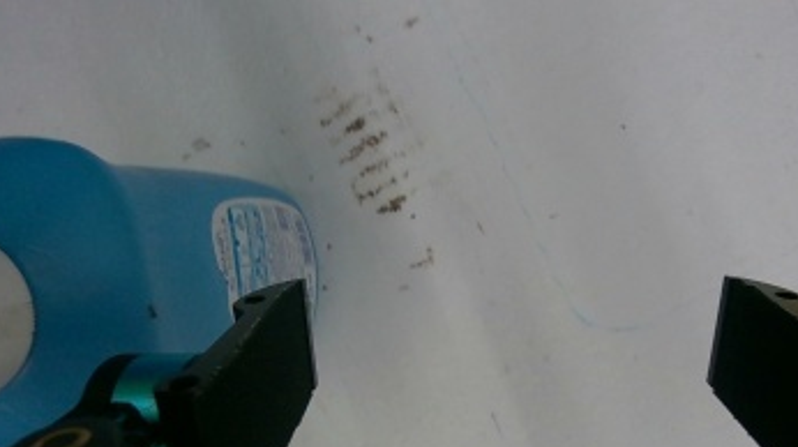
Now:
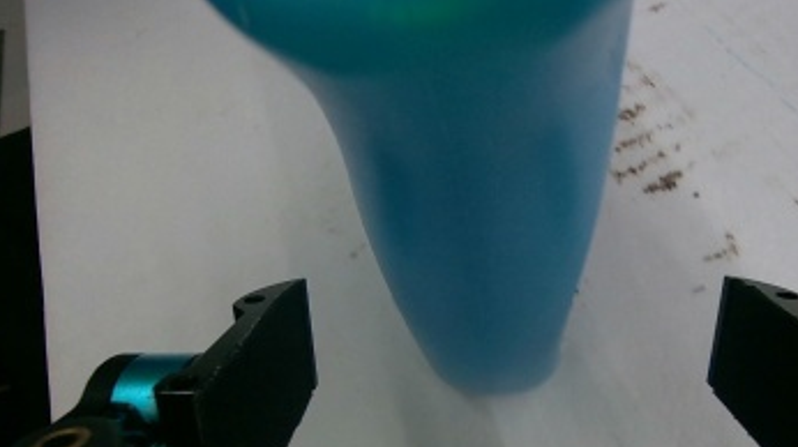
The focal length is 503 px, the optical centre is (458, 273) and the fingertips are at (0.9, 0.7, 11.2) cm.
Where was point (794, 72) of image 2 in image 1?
[504, 108]
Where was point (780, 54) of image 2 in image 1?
[499, 87]
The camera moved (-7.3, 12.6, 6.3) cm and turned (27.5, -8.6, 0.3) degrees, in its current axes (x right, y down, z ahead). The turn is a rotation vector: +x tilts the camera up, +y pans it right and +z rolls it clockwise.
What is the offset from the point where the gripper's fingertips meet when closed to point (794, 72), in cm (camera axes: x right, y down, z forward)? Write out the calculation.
In image 1: (504, 108)
Lens distortion: small
Corrected for the turn = (504, 108) rotated by (-27.5, 8.6, -0.3) degrees = (580, 355)
Parallax in y = 355 - 72 = 283 px
Pixels from centre = 355 - 273 = 82 px
Depth = (focal length × move down - pixels from centre × move ahead) / parallax = (503 × 12.6 - 82 × 6.3) / 283 = (6337.8 - 516.6) / 283 = 5821.2 / 283 = 20.6 cm
Right of the camera ≈ 13.9 cm
Down from the camera ≈ -8.3 cm
Offset = (right, down, depth) - fingertips = (13.9, -8.3, 20.6) - (0.9, 0.7, 11.2) = (13.0, -9.0, 9.4) cm
Between the fingers? no
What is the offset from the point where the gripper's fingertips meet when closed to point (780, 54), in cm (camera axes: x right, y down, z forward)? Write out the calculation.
In image 1: (499, 87)
Lens distortion: small
Corrected for the turn = (499, 87) rotated by (-27.5, 8.6, -0.3) degrees = (573, 335)
Parallax in y = 335 - 54 = 281 px
Pixels from centre = 335 - 273 = 62 px
Depth = (focal length × move down - pixels from centre × move ahead) / parallax = (503 × 12.6 - 62 × 6.3) / 281 = (6337.8 - 390.6) / 281 = 5947.2 / 281 = 21.2 cm
Right of the camera ≈ 13.7 cm
Down from the camera ≈ -9.4 cm
Offset = (right, down, depth) - fingertips = (13.7, -9.4, 21.2) - (0.9, 0.7, 11.2) = (12.8, -10.1, 10.0) cm
Between the fingers? no
